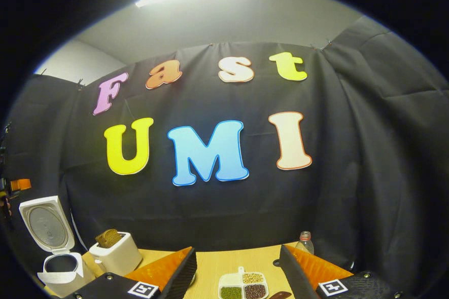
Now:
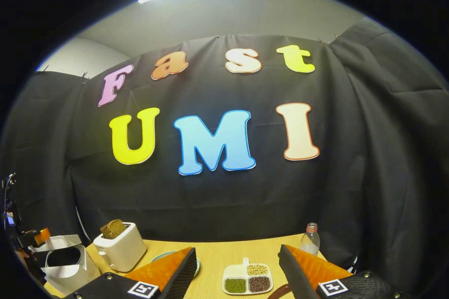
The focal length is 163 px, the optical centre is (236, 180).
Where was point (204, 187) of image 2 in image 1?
[198, 197]
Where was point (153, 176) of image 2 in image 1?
[147, 186]
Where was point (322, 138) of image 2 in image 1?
[314, 146]
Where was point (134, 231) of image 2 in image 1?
[129, 241]
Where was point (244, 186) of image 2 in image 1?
[238, 196]
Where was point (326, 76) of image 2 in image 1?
[319, 83]
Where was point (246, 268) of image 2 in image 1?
[242, 276]
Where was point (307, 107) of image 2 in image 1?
[299, 116]
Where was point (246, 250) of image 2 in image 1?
[241, 258]
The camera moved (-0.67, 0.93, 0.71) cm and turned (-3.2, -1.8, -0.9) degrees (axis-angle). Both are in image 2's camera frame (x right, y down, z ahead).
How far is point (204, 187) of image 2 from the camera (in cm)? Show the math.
Match in image 1: (198, 197)
Lens distortion: small
Corrected for the turn = (198, 197) rotated by (3.2, 1.8, 0.9) degrees = (203, 187)
Shift in x = 203 - 204 = -1 px, too small to triangulate
Depth ~ 72.8 cm
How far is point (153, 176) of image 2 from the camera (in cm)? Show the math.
Match in image 1: (147, 186)
Lens distortion: too large to triangulate
Depth ~ 71.9 cm
